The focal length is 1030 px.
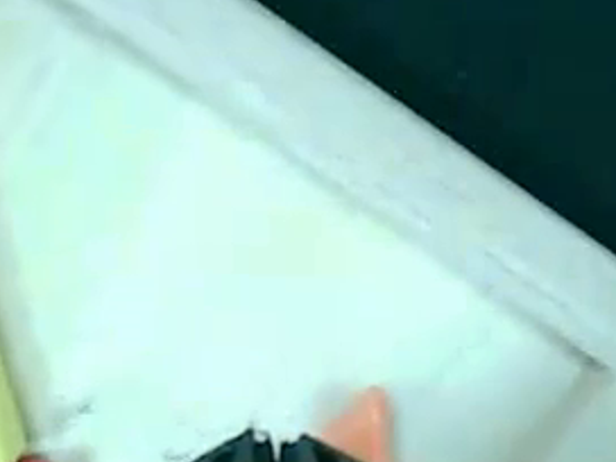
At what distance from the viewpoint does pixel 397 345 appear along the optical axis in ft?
0.421

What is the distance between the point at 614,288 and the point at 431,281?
0.073ft

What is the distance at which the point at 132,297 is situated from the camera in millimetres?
128

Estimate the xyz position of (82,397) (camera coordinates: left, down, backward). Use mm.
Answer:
(29, 21, -132)

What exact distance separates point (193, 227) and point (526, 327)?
0.043 meters

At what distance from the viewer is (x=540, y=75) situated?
0.393ft

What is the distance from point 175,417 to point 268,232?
0.028 m

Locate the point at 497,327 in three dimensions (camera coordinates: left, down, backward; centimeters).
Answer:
(-2.4, 1.2, -12.7)

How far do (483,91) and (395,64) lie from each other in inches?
0.42

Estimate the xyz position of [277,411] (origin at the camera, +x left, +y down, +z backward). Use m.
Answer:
(0.004, 0.023, -0.131)

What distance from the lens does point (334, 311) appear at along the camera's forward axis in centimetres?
12.8

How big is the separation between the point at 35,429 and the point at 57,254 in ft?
0.079

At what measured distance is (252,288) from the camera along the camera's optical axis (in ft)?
0.417

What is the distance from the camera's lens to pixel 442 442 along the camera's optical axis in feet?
0.432

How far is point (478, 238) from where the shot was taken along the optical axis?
0.404ft

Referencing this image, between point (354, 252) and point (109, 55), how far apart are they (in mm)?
36

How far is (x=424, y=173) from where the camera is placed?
12.2 centimetres

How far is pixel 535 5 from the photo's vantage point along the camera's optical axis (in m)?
0.118
